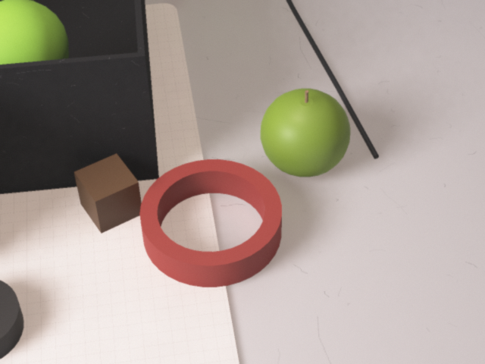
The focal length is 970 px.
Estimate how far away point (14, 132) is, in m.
0.690
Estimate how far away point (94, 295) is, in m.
0.667
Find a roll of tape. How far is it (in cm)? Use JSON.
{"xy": [215, 262], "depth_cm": 65.4}
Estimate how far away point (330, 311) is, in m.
0.657
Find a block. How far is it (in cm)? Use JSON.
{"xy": [108, 192], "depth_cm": 68.5}
